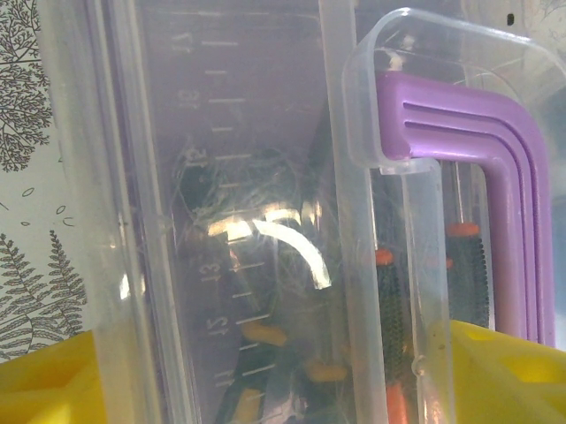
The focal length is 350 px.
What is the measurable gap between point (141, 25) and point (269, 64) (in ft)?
0.15

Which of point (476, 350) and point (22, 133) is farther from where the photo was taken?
point (22, 133)

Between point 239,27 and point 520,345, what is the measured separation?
13.0 cm

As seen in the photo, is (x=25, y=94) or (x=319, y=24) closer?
(x=319, y=24)

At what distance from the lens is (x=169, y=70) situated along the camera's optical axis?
0.385 ft

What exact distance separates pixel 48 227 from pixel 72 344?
0.11 m

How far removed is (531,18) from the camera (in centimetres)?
25.1

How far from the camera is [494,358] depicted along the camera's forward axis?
7.0cm

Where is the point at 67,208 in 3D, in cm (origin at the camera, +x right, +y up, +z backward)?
(-10.6, 0.2, -16.5)

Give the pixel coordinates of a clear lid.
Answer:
[248,177]

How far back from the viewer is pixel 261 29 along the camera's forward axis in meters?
0.13

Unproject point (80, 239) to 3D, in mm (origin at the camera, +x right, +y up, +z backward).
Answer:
(-101, -13, -168)

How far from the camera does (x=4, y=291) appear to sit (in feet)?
0.52

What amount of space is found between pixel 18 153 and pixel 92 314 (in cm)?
8.4

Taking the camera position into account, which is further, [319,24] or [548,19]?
[548,19]

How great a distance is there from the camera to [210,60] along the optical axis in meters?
0.12

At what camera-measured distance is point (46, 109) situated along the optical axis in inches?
6.31

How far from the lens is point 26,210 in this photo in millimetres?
160
